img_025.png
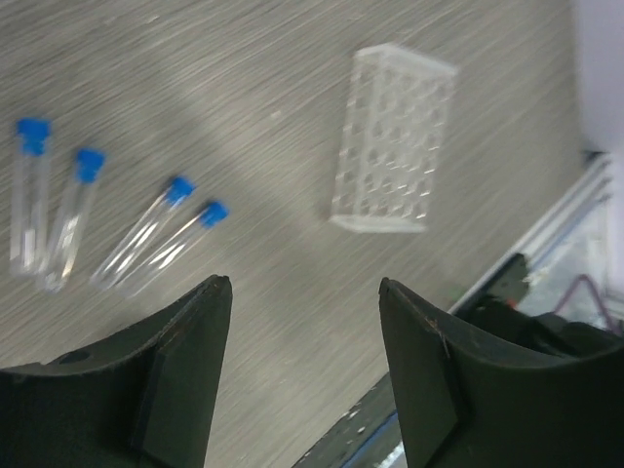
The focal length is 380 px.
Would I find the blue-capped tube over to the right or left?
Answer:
left
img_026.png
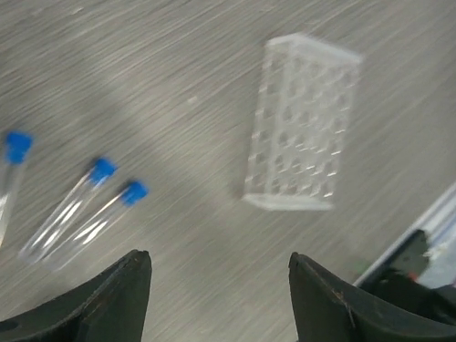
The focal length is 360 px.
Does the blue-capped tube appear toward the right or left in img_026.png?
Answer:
left
